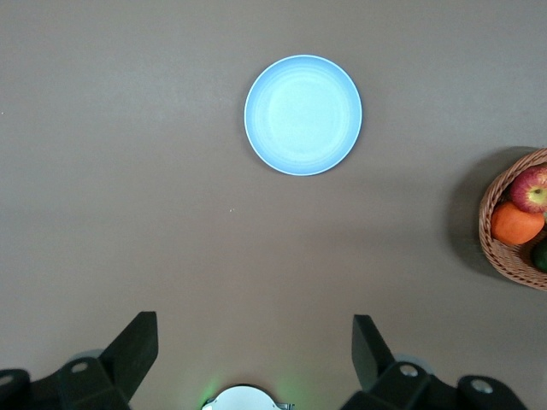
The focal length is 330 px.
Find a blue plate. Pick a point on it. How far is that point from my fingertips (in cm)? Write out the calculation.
Where the fingertips would meet: at (255, 333), depth ≈ 16.4 cm
Blue plate: at (302, 106), depth ≈ 57.4 cm
Ahead = object depth − fingertip depth = 57.4 − 16.4 = 41.0 cm
Right of the fingertips ≈ 5.7 cm
Down from the fingertips ≈ -24.0 cm
Straight-line distance = √(ahead² + right² + down²) = √(41.0² + 5.7² + (-24.0)²) = 47.8 cm
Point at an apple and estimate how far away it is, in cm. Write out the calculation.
Pixel: (528, 187)
Opposite edges: (528, 168), (528, 212)
Apparent size = 212 − 168 = 44 px
Physical size ≈ 6.8 cm
Depth = focal length × physical size ÷ apparent size = 330 × 6.8 ÷ 44 = 51.0 cm
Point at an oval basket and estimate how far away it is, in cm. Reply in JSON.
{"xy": [511, 260], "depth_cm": 59.7}
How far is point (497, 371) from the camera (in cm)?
67.8
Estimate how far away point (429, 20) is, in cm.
54.2
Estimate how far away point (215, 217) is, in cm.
63.0
